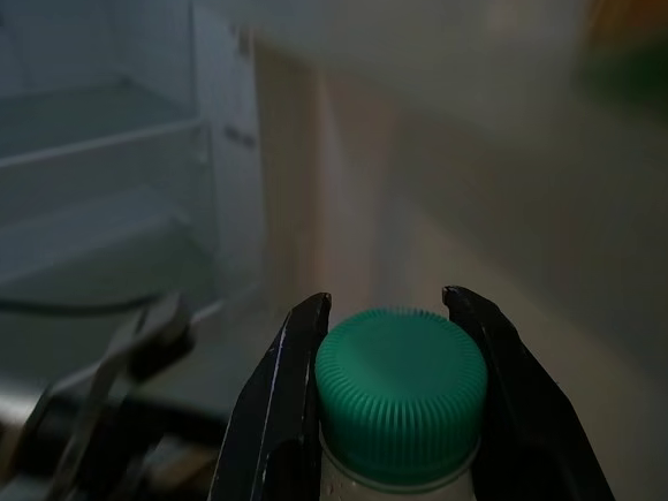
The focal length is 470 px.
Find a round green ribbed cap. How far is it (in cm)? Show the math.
Position in the image: (400, 373)
Edge pixels: (401, 310), (401, 484)
Size in pixels = 484 − 310 = 174 px
True size ≈ 2.7 cm
Depth = focal length × true size ÷ size in pixels = 470 × 2.7 ÷ 174 = 7.3 cm
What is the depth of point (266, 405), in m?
0.07
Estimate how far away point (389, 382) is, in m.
0.07
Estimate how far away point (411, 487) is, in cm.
6.8
